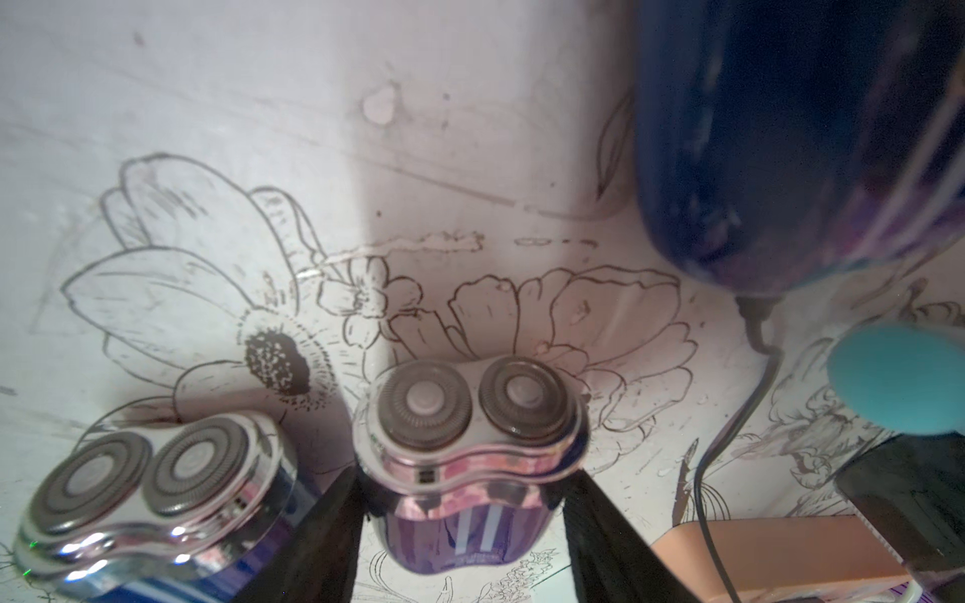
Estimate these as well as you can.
Question: how far from the white strip at [494, 513] are the gripper tips right now
Answer in inches.
Answer: 0.9 inches.

